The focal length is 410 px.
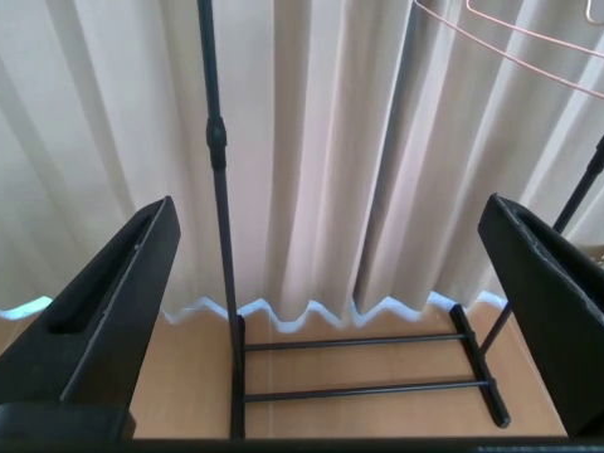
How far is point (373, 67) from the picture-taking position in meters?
0.848

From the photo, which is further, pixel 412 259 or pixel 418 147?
pixel 412 259

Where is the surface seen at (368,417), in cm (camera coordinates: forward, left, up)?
(119.6, -19.1, -55.3)

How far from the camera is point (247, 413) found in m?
1.195

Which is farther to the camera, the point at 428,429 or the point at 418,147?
the point at 428,429

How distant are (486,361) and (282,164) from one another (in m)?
0.937

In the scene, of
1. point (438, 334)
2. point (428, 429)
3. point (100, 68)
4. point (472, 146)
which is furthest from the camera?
point (438, 334)

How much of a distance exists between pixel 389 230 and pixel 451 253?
1.009 feet

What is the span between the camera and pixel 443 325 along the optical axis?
4.732 ft

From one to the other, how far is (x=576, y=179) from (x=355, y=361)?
83.3cm

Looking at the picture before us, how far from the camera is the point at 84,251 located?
1.221 m

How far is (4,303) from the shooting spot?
53.78 inches

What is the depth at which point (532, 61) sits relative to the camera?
90.4cm

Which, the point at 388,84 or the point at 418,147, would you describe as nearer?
the point at 388,84

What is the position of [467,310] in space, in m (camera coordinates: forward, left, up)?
(1.479, -0.592, -0.300)

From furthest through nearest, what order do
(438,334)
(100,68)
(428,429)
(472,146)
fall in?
(438,334)
(428,429)
(472,146)
(100,68)

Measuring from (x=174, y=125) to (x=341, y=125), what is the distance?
1.283ft

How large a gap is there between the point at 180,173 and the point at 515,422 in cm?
118.4

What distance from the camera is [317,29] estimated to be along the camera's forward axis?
787 millimetres

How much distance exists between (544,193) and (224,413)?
112.6 centimetres

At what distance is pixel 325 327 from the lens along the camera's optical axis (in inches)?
56.05

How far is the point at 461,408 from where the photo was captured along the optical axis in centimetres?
122.4

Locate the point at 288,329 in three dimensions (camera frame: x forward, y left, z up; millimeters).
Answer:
(1414, 46, -349)
